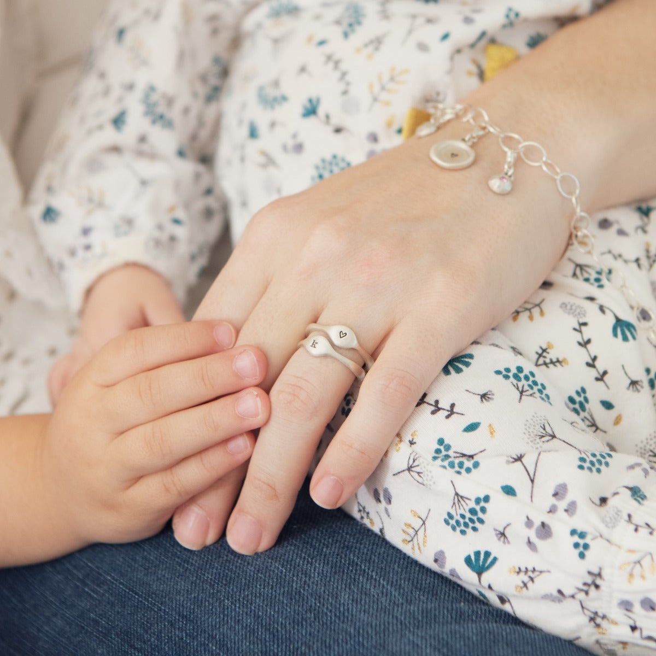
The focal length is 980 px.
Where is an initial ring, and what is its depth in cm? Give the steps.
Location: (342, 340)
Edge pixels: (310, 323), (373, 358)
Span in the image = sqrt((373 - 310)^2 + (358 - 323)^2) = 72 px
Physical span ≈ 1.9 cm
Depth = focal length * physical span / span in the image = 980 * 1.9 / 72 = 25.9 cm
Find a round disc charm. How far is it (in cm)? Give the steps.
Location: (452, 154)
Edge pixels: (430, 152), (475, 156)
Span in the image = sqrt((475 - 430)^2 + (156 - 152)^2) = 45 px
Physical span ≈ 1.4 cm
Depth = focal length * physical span / span in the image = 980 * 1.4 / 45 = 30.5 cm
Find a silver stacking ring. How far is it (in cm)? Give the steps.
Location: (338, 340)
Edge pixels: (305, 329), (373, 365)
Span in the image = sqrt((373 - 305)^2 + (365 - 329)^2) = 77 px
Physical span ≈ 2.0 cm
Depth = focal length * physical span / span in the image = 980 * 2.0 / 77 = 25.5 cm
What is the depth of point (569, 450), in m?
0.245
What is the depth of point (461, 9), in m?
0.333
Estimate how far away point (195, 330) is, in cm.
27.3
